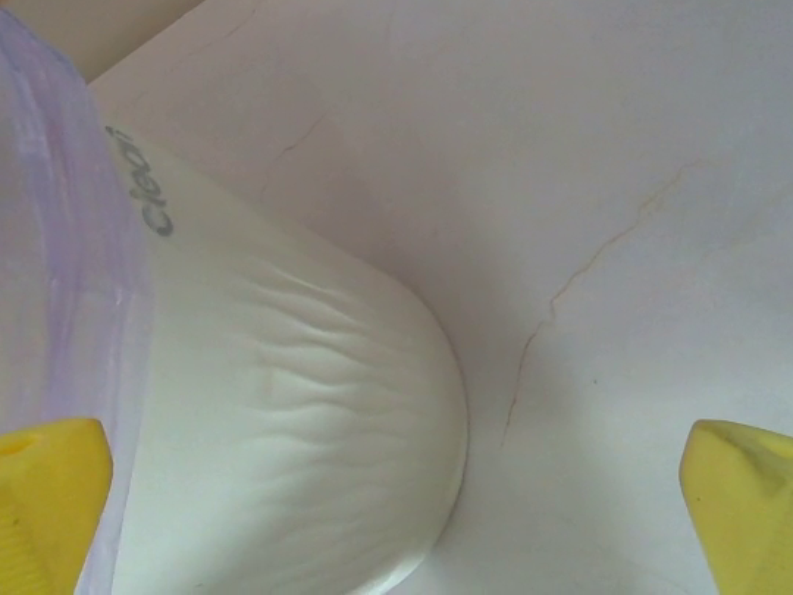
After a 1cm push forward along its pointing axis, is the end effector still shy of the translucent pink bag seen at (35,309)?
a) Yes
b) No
a)
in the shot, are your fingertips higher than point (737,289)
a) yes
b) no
b)
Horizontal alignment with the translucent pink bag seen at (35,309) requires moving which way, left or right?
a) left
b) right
a)
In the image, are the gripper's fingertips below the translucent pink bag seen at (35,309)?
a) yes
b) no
a)
